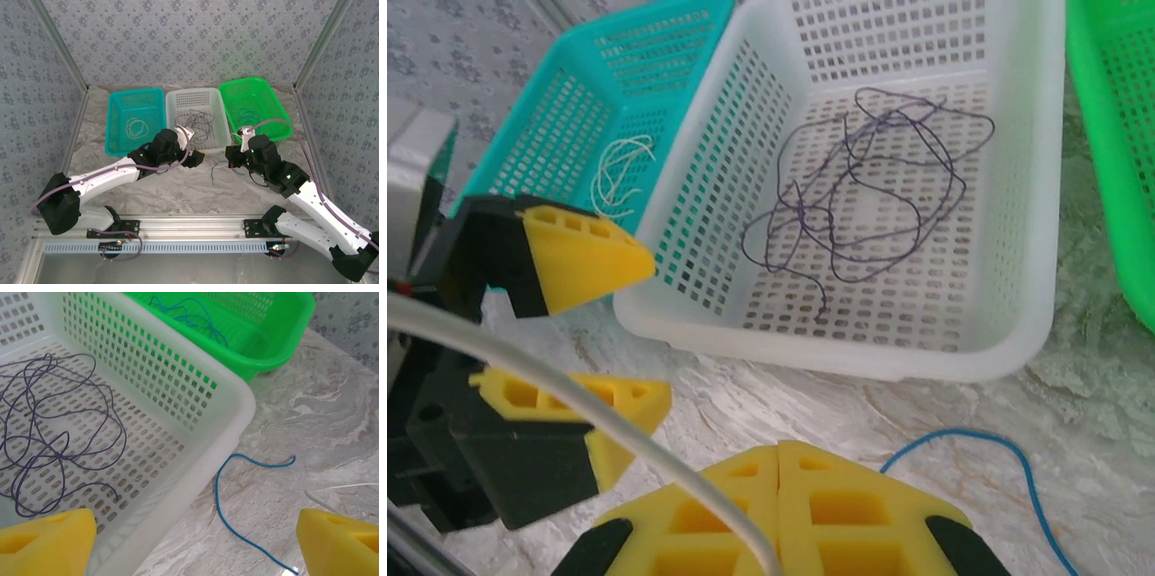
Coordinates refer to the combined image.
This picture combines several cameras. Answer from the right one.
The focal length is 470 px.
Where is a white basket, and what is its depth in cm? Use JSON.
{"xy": [867, 348], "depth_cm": 23.4}
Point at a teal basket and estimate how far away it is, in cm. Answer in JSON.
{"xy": [555, 132], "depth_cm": 55.4}
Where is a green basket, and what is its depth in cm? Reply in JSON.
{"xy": [1107, 157], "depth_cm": 23.7}
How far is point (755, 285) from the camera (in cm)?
40.3
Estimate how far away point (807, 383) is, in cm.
35.1
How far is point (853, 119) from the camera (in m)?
0.448
